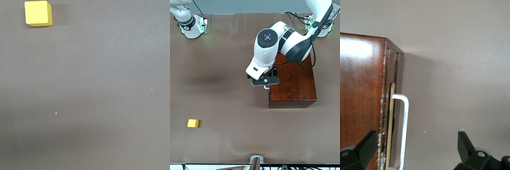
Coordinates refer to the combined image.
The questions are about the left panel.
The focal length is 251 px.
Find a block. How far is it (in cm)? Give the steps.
Position in the image: (38, 13)
Endpoints: (24, 14), (52, 12)
Span in the image = √((52 - 24)² + (14 - 12)²) = 28 px
Real span ≈ 5.9 cm
Depth = focal length · real span / span in the image = 251 · 5.9 / 28 = 52.9 cm
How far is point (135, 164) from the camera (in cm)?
63.8
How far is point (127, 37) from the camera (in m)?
0.61
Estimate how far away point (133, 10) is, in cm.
60.2
